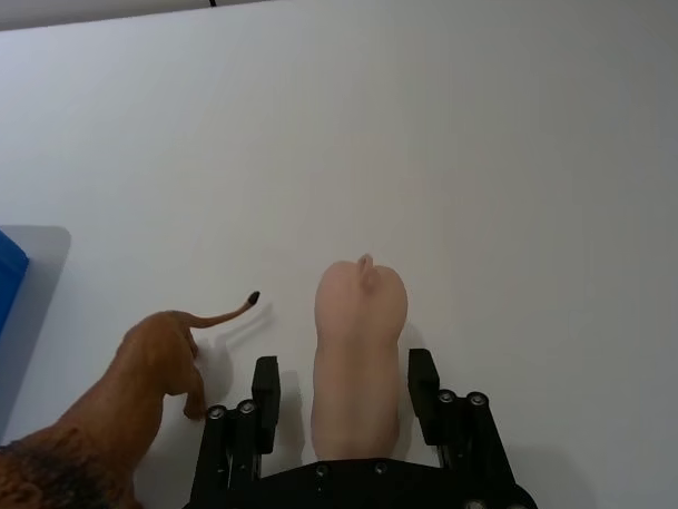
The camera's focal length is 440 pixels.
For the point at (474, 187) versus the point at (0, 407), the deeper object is the point at (474, 187).
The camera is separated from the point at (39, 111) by 0.293 m.
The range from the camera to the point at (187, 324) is 0.171 m.
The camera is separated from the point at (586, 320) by 0.193 m.
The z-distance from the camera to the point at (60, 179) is 0.260 m.
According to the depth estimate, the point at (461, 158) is 0.247 m from the camera.
